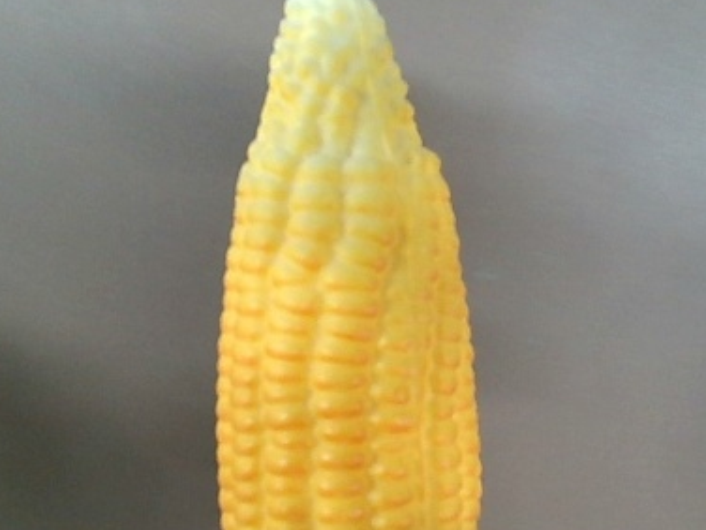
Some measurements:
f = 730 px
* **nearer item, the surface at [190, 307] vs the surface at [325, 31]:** the surface at [325, 31]
